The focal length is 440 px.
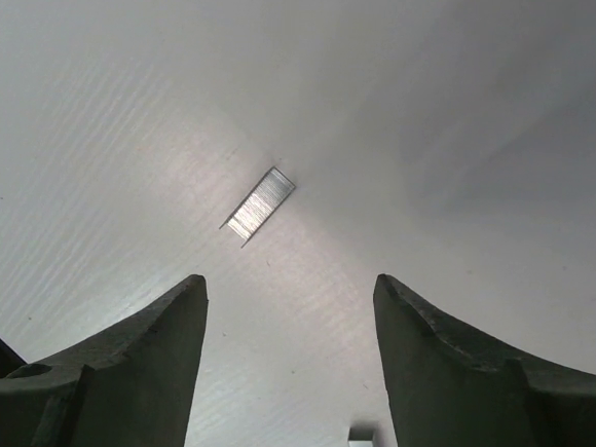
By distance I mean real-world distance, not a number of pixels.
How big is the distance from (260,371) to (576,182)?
15.7cm

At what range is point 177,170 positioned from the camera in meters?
0.187

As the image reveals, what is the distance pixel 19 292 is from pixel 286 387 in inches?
6.08

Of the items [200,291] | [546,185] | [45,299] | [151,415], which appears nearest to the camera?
[151,415]

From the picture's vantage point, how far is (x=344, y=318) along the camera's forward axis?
193 millimetres

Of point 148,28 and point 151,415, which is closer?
point 151,415

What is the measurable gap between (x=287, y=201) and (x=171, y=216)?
5.5 cm

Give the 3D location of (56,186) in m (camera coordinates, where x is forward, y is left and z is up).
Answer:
(0.206, 0.114, 0.017)

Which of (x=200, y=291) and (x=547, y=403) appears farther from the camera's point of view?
(x=200, y=291)

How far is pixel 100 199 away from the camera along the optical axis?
7.98 inches

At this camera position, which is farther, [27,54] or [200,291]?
[27,54]

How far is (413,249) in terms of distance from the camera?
175 millimetres

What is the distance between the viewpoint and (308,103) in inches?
6.47

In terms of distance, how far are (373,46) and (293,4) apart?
31 mm

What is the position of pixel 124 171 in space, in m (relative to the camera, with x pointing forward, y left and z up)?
(0.194, 0.076, 0.023)

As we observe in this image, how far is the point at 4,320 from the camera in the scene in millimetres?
248

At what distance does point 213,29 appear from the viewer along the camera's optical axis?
0.163 m

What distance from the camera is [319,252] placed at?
0.607 ft

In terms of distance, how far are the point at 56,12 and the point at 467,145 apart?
0.167 meters

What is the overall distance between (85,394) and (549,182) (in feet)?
0.508

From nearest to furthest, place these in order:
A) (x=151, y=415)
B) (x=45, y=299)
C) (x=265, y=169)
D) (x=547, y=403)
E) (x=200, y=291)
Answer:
1. (x=547, y=403)
2. (x=151, y=415)
3. (x=200, y=291)
4. (x=265, y=169)
5. (x=45, y=299)

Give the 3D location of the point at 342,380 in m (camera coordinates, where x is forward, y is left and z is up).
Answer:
(0.206, -0.021, -0.074)

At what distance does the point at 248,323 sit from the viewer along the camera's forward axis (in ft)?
0.680
